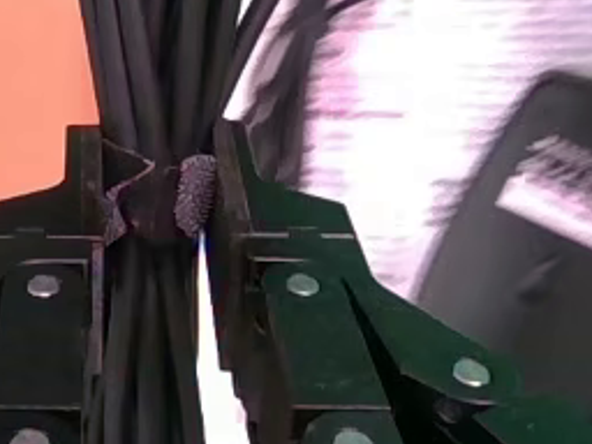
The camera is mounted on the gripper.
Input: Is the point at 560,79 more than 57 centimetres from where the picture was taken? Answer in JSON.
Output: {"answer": false}
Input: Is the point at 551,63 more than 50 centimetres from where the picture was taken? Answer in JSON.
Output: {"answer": false}
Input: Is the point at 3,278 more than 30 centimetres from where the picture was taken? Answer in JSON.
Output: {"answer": false}
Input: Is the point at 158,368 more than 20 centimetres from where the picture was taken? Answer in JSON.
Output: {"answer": false}
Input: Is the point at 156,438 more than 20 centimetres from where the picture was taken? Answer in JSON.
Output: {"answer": false}
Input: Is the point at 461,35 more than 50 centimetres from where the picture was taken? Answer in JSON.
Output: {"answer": false}
